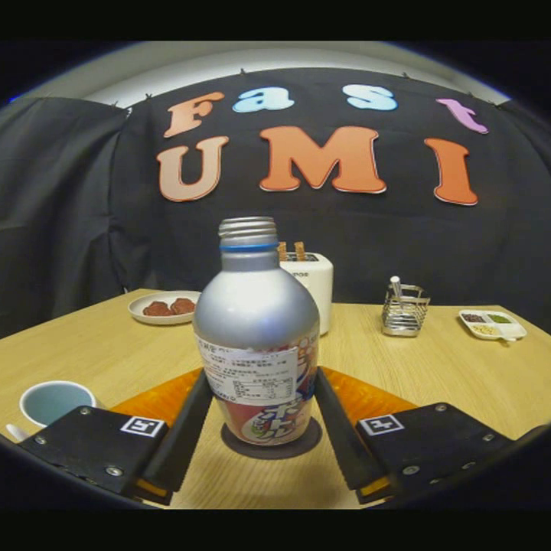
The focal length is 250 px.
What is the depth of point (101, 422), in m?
0.07
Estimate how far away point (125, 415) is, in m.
0.07
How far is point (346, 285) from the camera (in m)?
0.76
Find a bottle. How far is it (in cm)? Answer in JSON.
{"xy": [258, 318], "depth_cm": 10.2}
